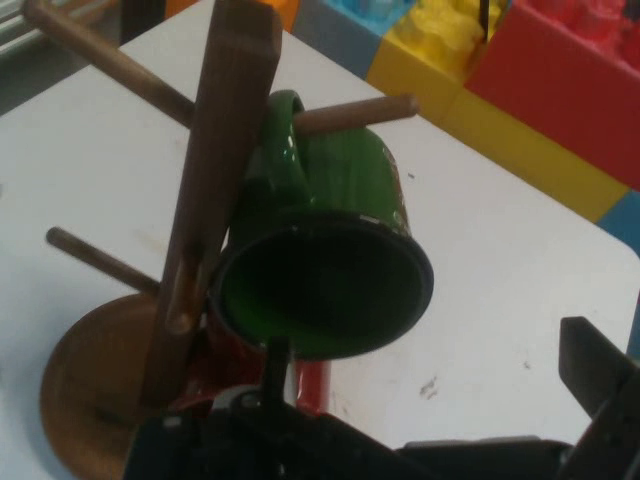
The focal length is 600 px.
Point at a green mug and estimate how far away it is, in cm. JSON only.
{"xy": [323, 267], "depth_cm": 29.9}
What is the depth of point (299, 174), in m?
0.219
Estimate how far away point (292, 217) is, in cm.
21.8
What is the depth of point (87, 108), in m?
0.571
